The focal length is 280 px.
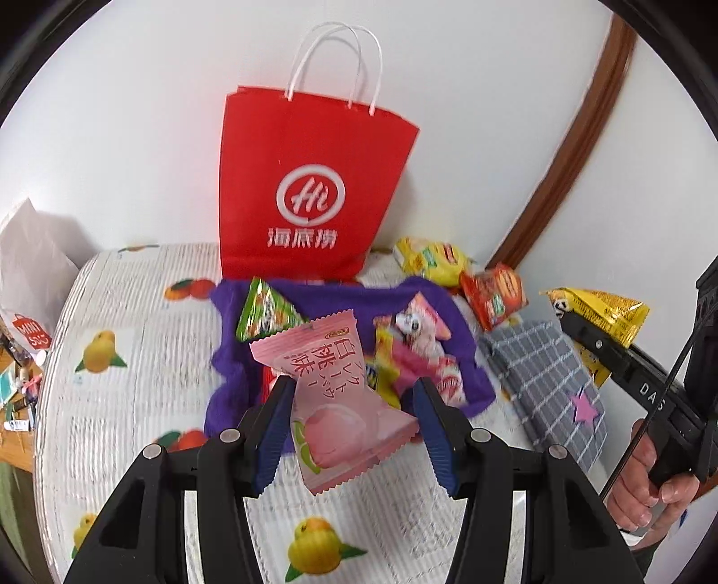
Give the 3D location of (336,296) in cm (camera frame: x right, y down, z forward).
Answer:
(-2.4, -2.2, 39.4)

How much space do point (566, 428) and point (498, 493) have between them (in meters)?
0.448

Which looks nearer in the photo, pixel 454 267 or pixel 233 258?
pixel 233 258

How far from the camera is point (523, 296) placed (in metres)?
0.535

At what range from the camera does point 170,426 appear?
8.93 inches

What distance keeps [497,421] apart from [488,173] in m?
0.483

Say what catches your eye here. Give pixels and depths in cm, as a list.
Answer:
- pink peach snack packet (332,400): 11.5 cm
- green triangular pack (265,314): 31.1 cm
- red paper bag (310,179): 29.3 cm
- purple cloth (341,301): 39.9 cm

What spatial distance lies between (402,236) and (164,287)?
46.5 centimetres

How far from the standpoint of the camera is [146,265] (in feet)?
1.169

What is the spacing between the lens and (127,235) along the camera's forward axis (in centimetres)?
35.4

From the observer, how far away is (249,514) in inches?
7.74

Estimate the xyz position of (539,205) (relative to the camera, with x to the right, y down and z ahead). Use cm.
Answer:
(47.6, -27.0, 55.0)

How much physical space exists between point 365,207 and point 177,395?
12.98 inches

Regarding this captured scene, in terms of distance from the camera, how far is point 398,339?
357 millimetres

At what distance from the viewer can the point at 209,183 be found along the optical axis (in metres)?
0.355

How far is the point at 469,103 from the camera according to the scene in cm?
34.7

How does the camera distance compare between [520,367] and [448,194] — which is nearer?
[520,367]

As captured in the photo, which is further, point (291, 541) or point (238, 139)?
point (238, 139)
